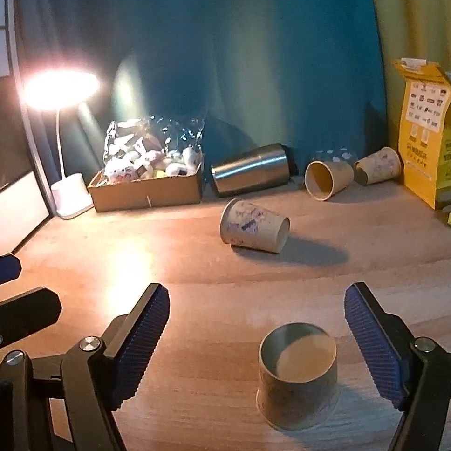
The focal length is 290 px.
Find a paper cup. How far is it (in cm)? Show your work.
Pixel: (246, 224)
Endpoints: (249, 248), (259, 206)
Span in pixels = √((259 − 249)² + (248 − 206)²) = 43 px
Real span ≈ 6.1 cm
Depth = focal length × real span ÷ span in pixels = 290 × 6.1 ÷ 43 = 41.1 cm
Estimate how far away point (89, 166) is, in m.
0.624
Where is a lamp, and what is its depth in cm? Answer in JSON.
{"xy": [52, 90], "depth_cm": 46.6}
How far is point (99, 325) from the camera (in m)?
0.302
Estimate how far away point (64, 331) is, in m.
0.287
